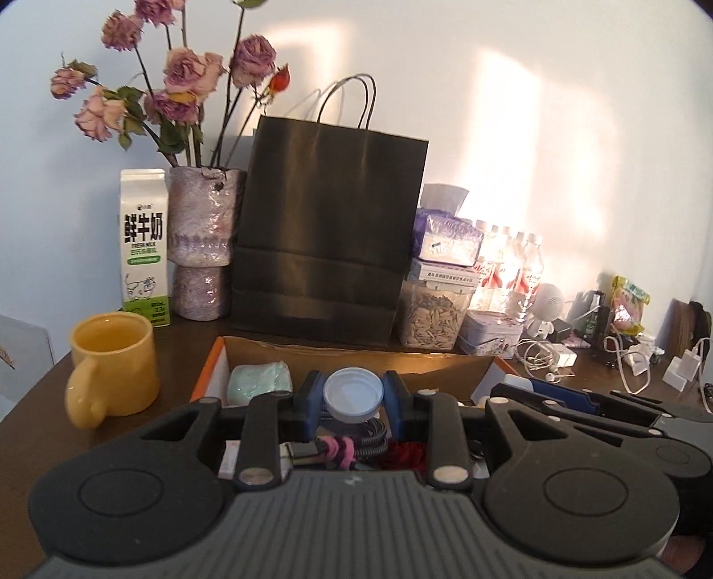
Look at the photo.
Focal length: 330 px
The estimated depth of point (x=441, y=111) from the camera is 525 mm.
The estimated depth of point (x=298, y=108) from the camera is 501 mm.
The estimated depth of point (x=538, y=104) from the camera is 531 mm.
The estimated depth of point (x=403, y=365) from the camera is 364 mm.
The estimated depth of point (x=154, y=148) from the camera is 488 mm.
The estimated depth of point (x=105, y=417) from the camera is 248 mm.
